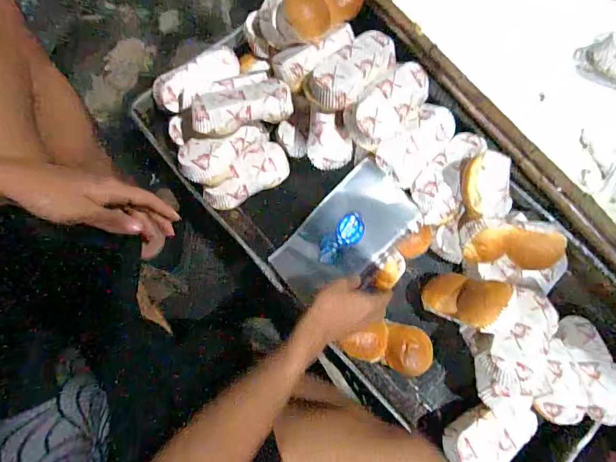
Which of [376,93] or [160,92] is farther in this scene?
[160,92]

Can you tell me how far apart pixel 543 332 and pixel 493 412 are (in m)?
0.127

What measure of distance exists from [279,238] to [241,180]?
10.8 cm

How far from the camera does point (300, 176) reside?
63.3 cm

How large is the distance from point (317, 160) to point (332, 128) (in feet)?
0.165

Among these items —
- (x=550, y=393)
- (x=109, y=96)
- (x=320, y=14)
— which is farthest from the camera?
(x=109, y=96)

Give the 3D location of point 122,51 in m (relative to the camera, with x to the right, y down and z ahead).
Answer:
(-0.433, -0.420, 0.921)

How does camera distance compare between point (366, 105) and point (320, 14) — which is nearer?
point (366, 105)

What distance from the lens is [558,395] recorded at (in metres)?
0.498

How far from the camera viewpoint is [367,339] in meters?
0.561

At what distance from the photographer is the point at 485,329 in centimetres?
49.5

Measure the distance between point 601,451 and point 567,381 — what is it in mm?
315

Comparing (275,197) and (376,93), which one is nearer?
(376,93)

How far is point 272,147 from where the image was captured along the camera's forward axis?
634 millimetres

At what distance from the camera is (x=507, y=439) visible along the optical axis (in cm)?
50.1

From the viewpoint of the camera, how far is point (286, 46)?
22.97 inches

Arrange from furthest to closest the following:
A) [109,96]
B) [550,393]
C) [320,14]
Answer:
[109,96], [320,14], [550,393]

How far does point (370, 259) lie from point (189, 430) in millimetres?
323

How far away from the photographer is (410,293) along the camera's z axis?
2.020ft

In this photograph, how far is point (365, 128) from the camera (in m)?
0.516

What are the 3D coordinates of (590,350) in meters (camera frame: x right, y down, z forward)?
(0.397, 0.168, 0.535)

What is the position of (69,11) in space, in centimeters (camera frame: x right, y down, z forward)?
(-53.8, -49.6, 89.0)

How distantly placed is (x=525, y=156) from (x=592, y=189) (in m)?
0.102
